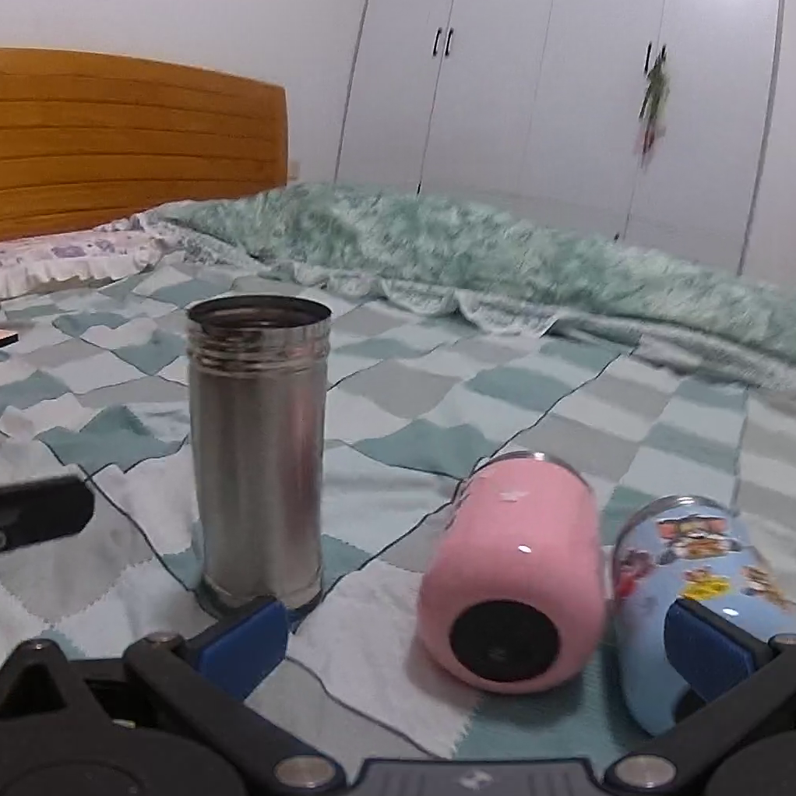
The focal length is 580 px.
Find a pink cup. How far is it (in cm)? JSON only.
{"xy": [513, 600], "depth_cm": 22.0}
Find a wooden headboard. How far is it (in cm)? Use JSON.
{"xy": [171, 139], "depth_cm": 135.6}
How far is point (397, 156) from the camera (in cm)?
215.0
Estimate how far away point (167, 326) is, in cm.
68.5
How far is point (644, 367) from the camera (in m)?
0.806
